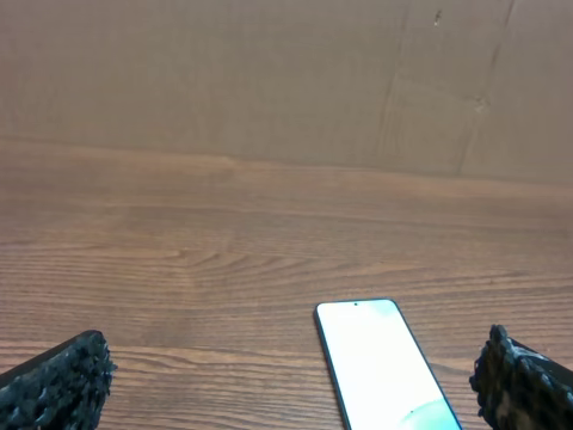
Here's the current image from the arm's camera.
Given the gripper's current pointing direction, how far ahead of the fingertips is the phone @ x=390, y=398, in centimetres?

11.3 centimetres.

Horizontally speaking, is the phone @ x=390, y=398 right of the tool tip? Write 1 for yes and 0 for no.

1

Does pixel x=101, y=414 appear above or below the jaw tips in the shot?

Below.

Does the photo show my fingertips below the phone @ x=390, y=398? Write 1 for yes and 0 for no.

0.

